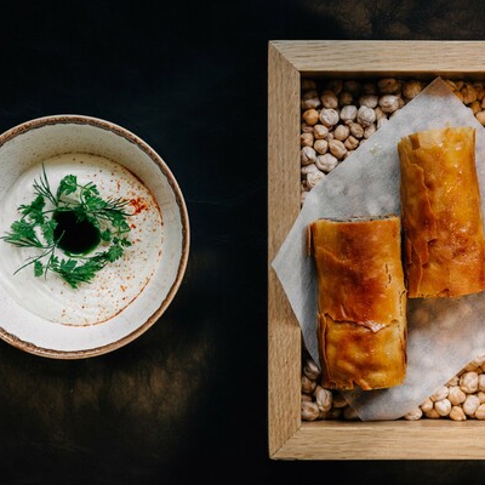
the wooden tray near (286, 207) camera range ... 55.5 centimetres
dist the white parchment paper near (434, 318) to the golden brown pastry roll near (360, 302) ... 5.1 centimetres
range to the golden brown pastry roll near (360, 302) ... 54.4 centimetres
distance between pixel (158, 62) and pixel (147, 50) ... 1.0 centimetres
distance from the wooden tray near (286, 207) to pixel (291, 394) ... 10.2 centimetres
distance the creamy sauce swirl near (107, 278) to pixel (458, 23) ... 25.0 centimetres
